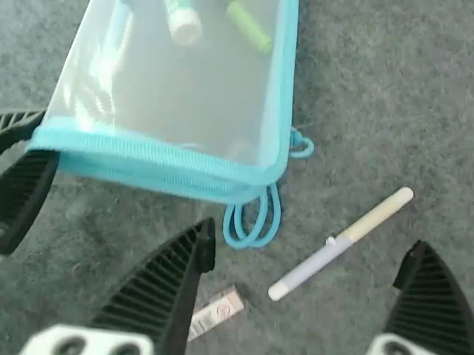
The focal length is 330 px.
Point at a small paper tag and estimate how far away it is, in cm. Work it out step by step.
Location: (215, 314)
Edge pixels: (206, 305), (217, 324)
Apparent size = √((217 − 206)² + (324 − 305)²) = 22 px
Real size ≈ 1.8 cm
Distance from the camera = focal length × real size ÷ apparent size = 330 × 1.8 ÷ 22 = 27.0 cm
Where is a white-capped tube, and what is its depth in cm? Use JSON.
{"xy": [181, 25], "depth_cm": 22.1}
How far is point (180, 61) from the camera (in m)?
0.211
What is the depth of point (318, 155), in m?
0.266
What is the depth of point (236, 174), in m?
0.177
